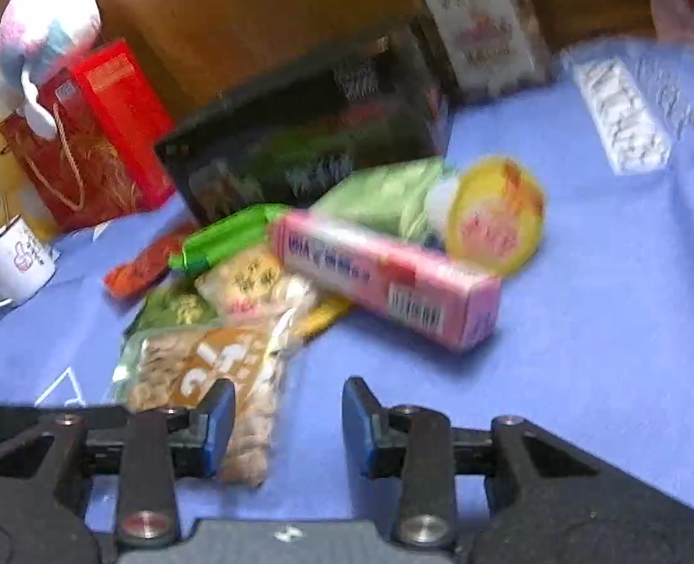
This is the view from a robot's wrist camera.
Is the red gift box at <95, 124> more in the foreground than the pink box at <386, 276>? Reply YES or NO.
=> NO
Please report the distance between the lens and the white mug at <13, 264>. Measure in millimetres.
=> Looks like 426 millimetres.
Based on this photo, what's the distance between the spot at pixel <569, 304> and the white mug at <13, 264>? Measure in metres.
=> 0.525 metres
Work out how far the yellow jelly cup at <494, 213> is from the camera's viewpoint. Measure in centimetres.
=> Estimated at 16.8 centimetres.
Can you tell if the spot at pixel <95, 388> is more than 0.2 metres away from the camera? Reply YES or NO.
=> YES
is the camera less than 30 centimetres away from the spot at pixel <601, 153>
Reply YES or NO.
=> YES
